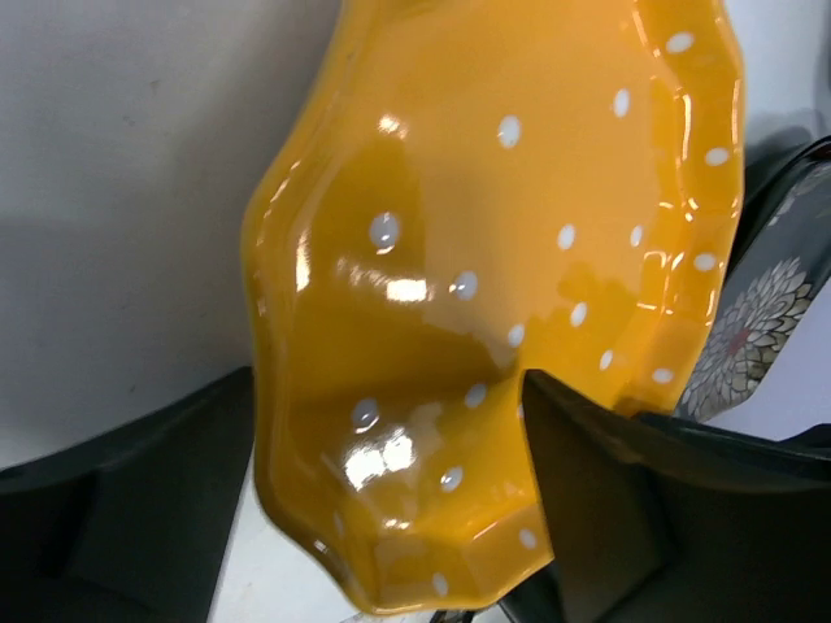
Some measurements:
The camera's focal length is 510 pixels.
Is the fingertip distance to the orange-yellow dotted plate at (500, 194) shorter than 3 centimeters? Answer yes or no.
no
